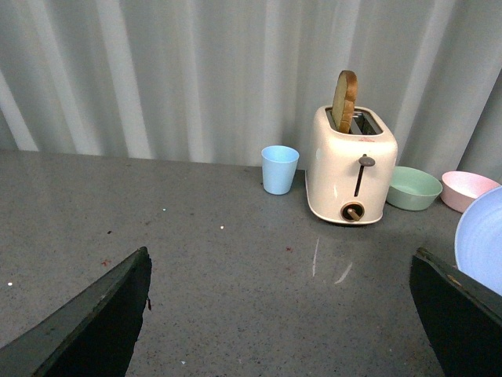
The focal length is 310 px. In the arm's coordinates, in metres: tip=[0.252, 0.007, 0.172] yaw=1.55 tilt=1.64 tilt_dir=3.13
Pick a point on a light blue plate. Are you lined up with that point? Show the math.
Light blue plate: at (478, 236)
Going straight down, the gripper lands: below the picture
Gap right in the picture ≈ 0.247 m
Gap up in the picture ≈ 0.205 m
Picture right, in the arm's axes = (cos(yaw), sin(yaw)) = (cos(1.55), sin(1.55)) = (0.021, 1.000)
Picture up, in the arm's axes = (-sin(yaw), cos(yaw)) = (-1.000, 0.021)
Move = gap right × picture right + gap up × picture up = 0.247 × (0.021, 1.000) + 0.205 × (-1.000, 0.021) = (-0.200, 0.251) m
Goal = tip + move = (0.252, 0.007) + (-0.200, 0.251) = (0.052, 0.258) m
Distance to move = √((-0.200)² + 0.251²) = 0.321 m
Lined up (within 0.02 m)? 0.321 ≥ 0.02, so no
